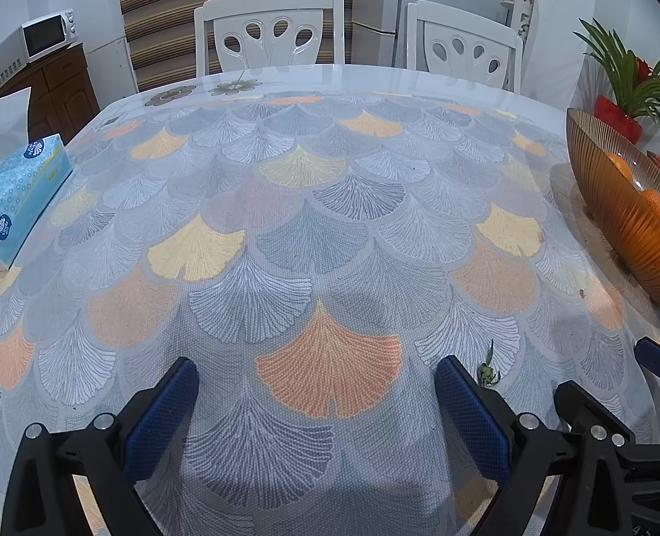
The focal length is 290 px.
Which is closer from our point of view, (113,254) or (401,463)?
(401,463)

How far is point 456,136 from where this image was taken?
24.1 cm

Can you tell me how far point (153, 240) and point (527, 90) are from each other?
1.027 m

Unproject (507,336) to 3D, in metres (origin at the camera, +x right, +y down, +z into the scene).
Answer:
(0.087, 0.032, 0.121)

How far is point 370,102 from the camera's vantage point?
0.267 meters

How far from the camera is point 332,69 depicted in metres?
0.410

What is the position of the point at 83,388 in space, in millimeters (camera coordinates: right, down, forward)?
(-113, 55, 91)

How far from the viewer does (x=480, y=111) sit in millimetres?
291

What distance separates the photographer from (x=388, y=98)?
27.8 centimetres

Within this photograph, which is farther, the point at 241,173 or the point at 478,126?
the point at 478,126

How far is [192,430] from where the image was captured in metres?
0.090

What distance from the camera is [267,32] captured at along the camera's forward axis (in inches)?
20.86

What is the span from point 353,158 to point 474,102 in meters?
0.314

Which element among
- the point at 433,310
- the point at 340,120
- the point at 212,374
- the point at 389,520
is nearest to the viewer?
the point at 389,520

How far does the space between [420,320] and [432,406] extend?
3.9 centimetres

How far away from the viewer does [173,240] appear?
14.8cm

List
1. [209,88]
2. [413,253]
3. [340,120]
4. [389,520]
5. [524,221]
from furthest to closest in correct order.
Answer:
[209,88] → [340,120] → [524,221] → [413,253] → [389,520]

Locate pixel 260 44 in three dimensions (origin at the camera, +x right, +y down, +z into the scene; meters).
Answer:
(-0.159, -0.546, 0.547)

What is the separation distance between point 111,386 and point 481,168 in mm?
284

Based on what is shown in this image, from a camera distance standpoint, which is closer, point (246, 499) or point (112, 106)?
point (246, 499)

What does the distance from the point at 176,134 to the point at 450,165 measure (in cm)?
24.1

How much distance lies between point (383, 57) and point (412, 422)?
119.3 cm

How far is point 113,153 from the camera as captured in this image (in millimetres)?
214
